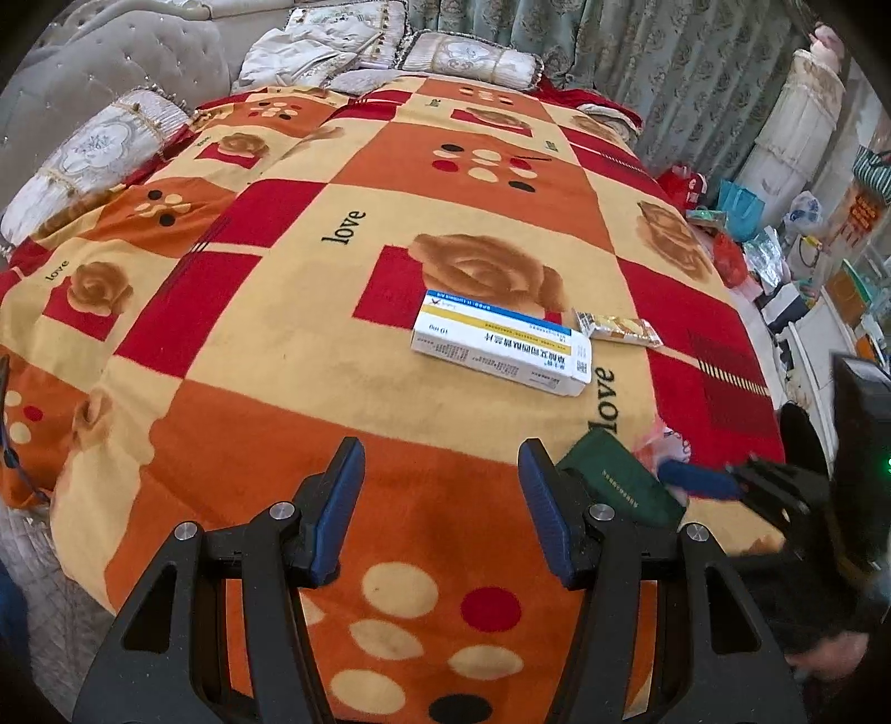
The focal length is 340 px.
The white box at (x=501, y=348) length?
5.0 in or so.
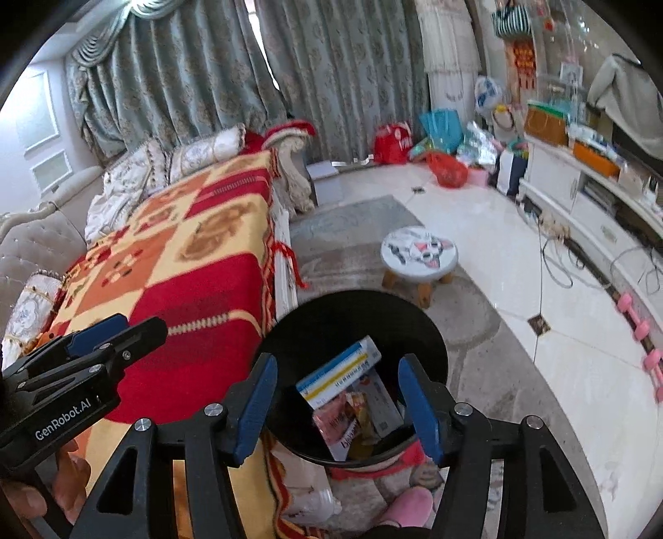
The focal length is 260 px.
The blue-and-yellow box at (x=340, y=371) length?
4.9 in or so.
